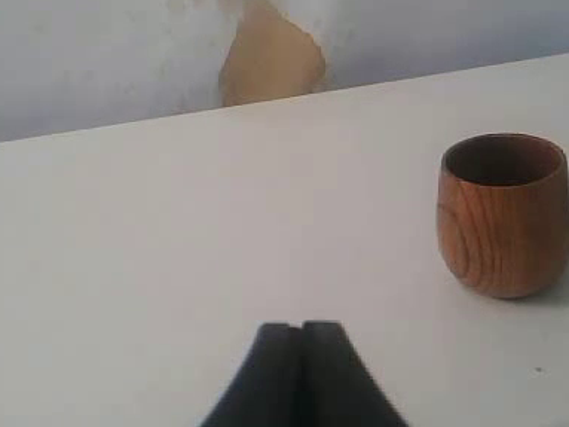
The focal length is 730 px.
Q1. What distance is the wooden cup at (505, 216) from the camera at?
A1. 37.8 cm.

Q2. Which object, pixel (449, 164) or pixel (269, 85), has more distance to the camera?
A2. Pixel (269, 85).

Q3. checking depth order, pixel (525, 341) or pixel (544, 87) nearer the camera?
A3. Pixel (525, 341).

